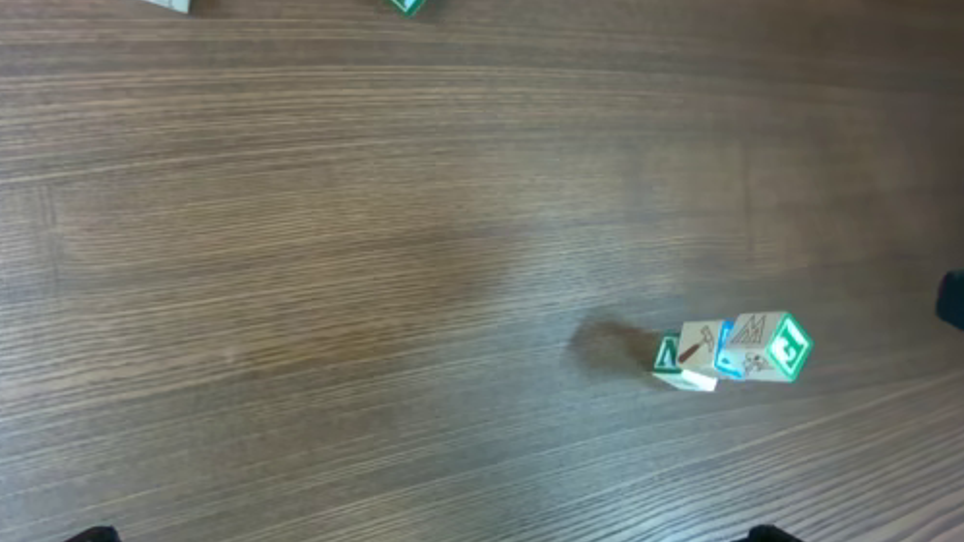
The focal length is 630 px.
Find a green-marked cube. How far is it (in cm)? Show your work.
Location: (769, 347)
Edges: (766, 379), (769, 311)
Span in pixels = √((769 - 766)² + (379 - 311)²) = 68 px
True span ≈ 3.8 cm
Depth = focal length × true span / span in pixels = 630 × 3.8 / 68 = 35.2 cm
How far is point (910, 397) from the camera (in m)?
0.535
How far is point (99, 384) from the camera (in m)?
0.289
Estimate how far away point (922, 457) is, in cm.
54.0
